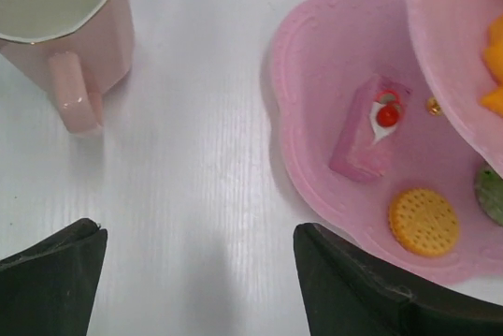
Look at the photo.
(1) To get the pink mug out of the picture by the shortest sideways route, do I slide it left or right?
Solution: Left
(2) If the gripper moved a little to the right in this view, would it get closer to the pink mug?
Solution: No
